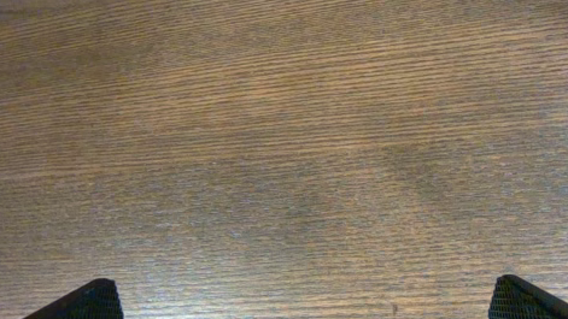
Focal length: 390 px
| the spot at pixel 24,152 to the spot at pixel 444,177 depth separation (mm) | 67 |
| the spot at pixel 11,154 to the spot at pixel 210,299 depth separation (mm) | 47 |
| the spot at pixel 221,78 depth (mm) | 199 |
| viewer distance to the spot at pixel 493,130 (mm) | 158 |
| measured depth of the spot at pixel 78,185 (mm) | 214 |
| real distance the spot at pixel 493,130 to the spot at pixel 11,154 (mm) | 252 |
